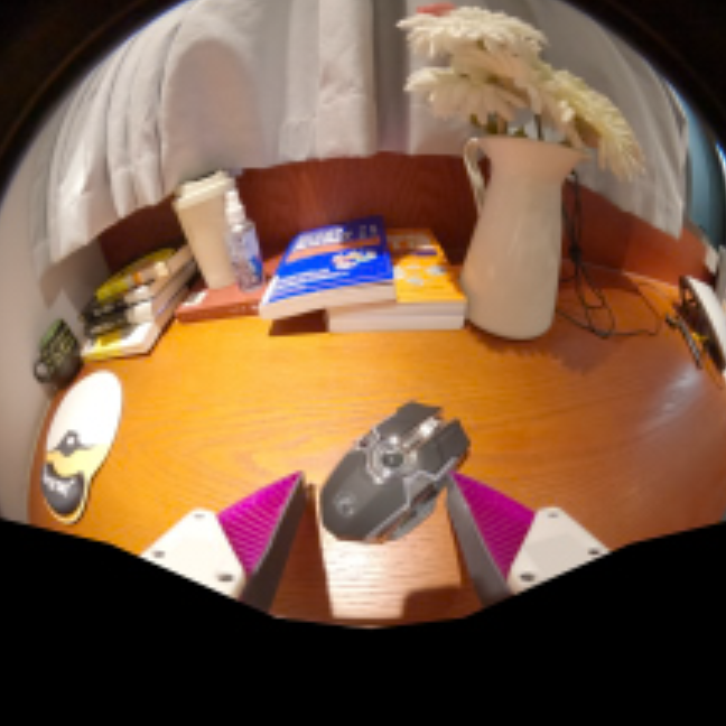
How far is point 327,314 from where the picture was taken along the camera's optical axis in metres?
0.309

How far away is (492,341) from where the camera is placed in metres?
0.301

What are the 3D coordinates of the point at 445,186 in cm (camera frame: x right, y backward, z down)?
(12.6, -38.5, -27.5)

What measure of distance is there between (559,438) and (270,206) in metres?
0.492

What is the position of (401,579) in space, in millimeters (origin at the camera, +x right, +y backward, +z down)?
(24, -150, 140)

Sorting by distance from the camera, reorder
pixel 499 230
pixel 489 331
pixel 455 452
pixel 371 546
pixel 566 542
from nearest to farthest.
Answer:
pixel 566 542 → pixel 371 546 → pixel 455 452 → pixel 499 230 → pixel 489 331

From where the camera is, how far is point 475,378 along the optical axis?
26.7 cm

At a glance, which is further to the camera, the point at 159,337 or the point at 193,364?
the point at 159,337

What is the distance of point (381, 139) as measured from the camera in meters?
0.296

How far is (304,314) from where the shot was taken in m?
0.359

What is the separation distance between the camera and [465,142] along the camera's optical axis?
271 mm

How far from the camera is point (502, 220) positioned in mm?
238

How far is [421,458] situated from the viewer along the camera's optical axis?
0.596 ft

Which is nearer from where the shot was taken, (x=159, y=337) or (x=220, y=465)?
(x=220, y=465)

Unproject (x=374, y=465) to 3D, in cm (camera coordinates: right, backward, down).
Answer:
(0.7, -17.8, 6.4)

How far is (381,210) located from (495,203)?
0.225 meters

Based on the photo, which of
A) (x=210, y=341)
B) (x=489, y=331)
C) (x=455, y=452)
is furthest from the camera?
(x=210, y=341)

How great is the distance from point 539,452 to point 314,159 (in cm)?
46.3

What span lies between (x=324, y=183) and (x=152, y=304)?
30.9 centimetres

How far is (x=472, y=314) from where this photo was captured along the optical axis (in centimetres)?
30.7

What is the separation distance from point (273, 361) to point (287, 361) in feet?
0.051

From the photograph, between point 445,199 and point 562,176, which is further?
point 445,199

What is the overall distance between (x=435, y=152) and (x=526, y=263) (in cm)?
17.9
